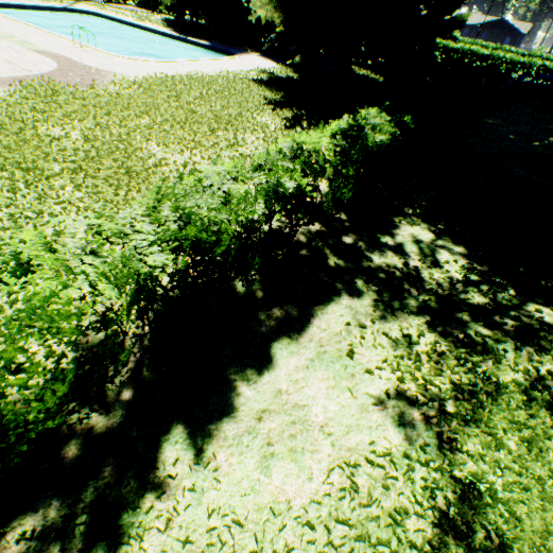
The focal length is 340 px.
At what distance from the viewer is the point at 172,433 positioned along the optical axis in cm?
365

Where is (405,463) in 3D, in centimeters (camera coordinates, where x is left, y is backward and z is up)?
(-133, -372, -192)

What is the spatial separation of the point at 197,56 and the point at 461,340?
2889 centimetres

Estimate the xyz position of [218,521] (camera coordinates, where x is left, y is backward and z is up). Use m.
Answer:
(0.53, -3.12, -2.16)

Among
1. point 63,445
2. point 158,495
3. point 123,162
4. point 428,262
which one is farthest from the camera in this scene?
point 123,162

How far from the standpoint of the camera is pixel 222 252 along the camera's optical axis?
174 inches

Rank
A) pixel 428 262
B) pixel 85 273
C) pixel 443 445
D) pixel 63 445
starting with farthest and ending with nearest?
pixel 428 262, pixel 443 445, pixel 63 445, pixel 85 273

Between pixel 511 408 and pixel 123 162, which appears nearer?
pixel 511 408

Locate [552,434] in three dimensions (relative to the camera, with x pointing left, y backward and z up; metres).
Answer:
(-2.99, -3.97, -1.70)

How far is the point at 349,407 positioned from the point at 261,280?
2487 millimetres

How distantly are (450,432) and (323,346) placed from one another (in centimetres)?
174

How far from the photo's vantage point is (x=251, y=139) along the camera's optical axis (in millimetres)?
10983

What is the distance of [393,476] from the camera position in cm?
348

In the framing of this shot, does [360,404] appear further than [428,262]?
No

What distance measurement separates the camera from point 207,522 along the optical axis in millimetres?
3032

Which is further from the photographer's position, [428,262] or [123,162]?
[123,162]

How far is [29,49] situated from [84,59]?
2.79 metres

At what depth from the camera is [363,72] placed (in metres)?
25.5

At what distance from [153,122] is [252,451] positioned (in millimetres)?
10433

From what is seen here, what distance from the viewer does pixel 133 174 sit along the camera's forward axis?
25.8ft

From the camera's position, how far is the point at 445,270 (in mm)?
6825

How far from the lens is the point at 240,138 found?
10.9 meters

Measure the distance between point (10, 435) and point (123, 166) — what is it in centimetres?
674
